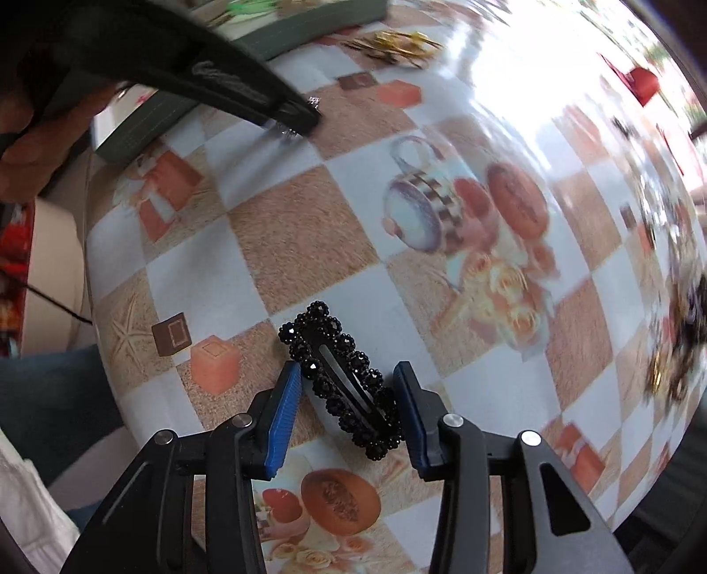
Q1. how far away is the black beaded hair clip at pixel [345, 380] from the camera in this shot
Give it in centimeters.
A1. 11.3 centimetres.

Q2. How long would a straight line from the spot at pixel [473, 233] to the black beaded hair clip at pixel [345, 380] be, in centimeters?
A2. 9.9 centimetres.

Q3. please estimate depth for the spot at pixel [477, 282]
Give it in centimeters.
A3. 12.8 centimetres.

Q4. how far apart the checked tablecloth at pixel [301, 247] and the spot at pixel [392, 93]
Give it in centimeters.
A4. 12.5 centimetres.

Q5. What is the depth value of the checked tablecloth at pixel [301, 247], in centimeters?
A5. 13.4 centimetres.

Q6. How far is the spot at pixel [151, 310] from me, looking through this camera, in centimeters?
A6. 13.3 centimetres.

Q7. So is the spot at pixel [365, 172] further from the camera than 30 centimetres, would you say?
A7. No.

